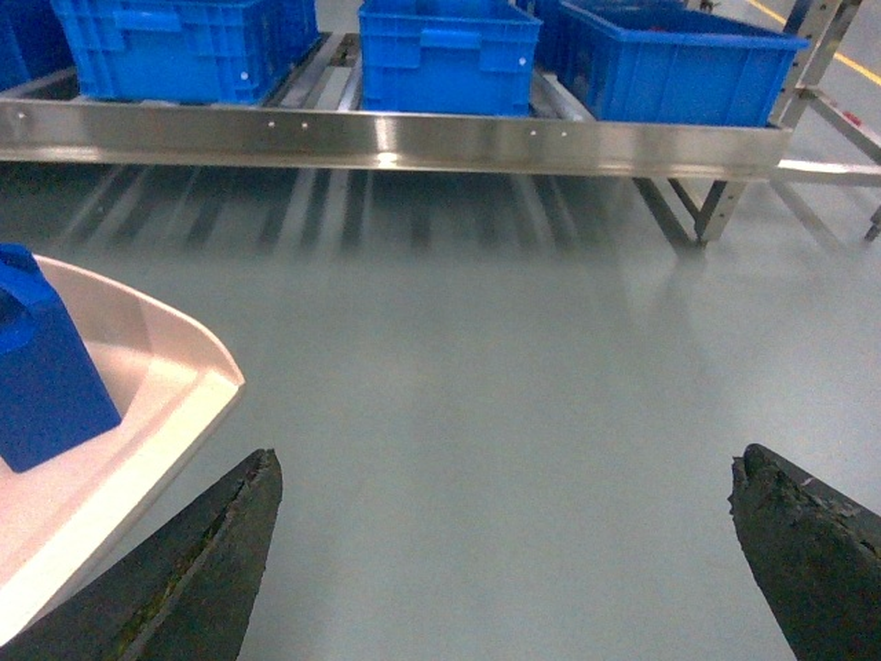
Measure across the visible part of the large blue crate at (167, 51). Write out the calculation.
Actual span ≈ 39.8 cm
Edge pixels: (73, 51), (285, 51)
Apparent span = 285 − 73 = 212 px
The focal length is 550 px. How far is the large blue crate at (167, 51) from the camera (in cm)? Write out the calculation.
Distance from the camera = focal length × actual span / apparent span = 550 × 39.8 / 212 = 103.3 cm
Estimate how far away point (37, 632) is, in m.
0.06
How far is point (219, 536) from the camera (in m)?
0.08
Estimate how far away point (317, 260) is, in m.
1.23
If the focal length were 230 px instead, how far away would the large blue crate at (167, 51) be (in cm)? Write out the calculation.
Distance from the camera = focal length × actual span / apparent span = 230 × 39.8 / 212 = 43.2 cm
